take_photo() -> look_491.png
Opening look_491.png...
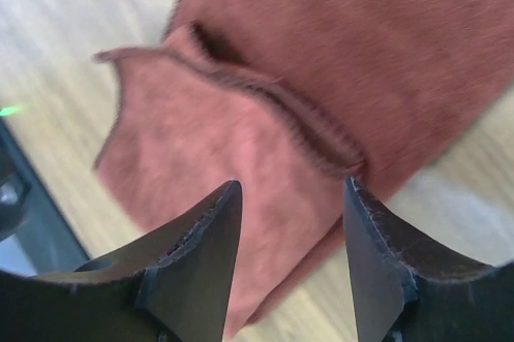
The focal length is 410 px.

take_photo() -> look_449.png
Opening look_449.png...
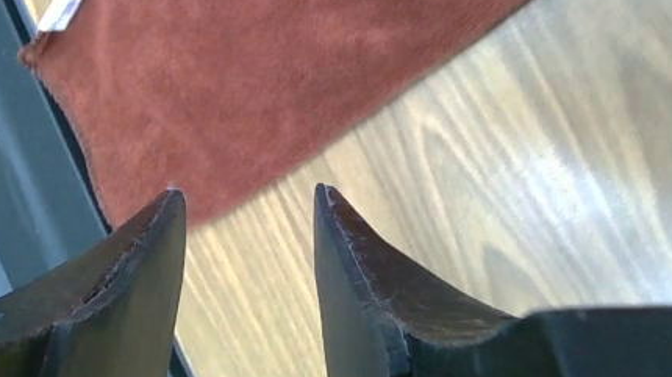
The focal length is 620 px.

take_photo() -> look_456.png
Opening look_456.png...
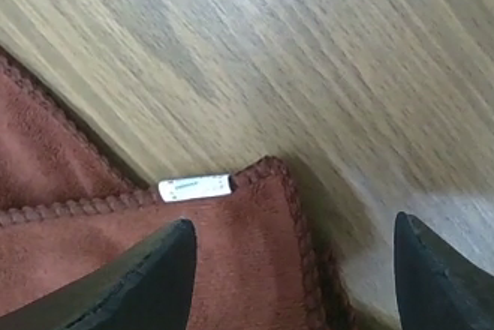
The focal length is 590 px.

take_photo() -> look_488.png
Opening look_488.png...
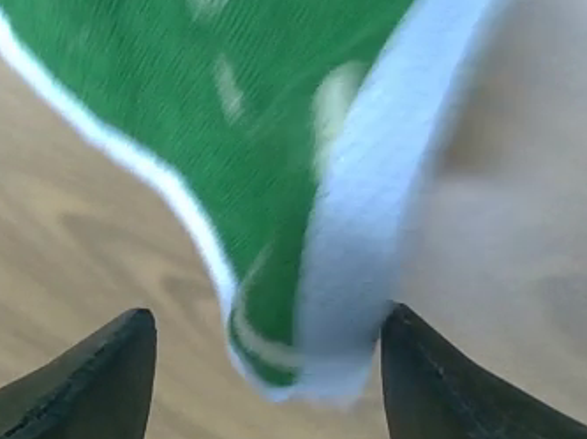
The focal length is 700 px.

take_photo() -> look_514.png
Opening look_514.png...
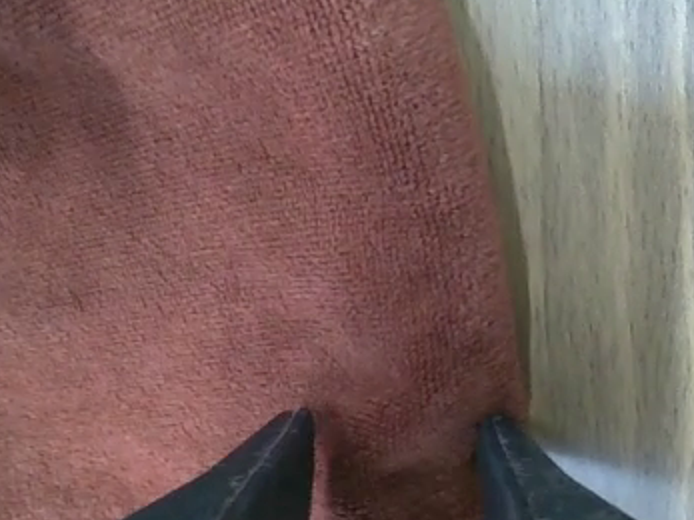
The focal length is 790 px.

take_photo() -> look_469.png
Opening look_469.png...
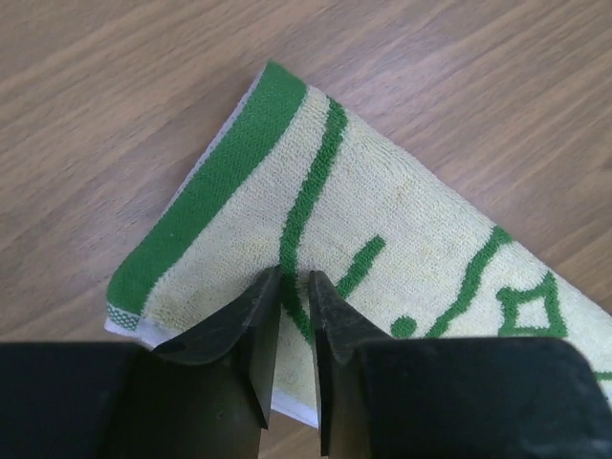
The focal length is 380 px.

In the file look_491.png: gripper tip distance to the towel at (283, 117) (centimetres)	3.8
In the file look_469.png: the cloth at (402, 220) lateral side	right
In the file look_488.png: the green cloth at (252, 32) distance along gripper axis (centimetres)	6.3
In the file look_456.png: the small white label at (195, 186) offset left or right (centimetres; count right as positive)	-3.0
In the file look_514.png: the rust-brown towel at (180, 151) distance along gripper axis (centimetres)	3.6
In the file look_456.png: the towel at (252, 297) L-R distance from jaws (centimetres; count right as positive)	-1.3
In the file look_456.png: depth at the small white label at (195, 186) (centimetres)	17.5
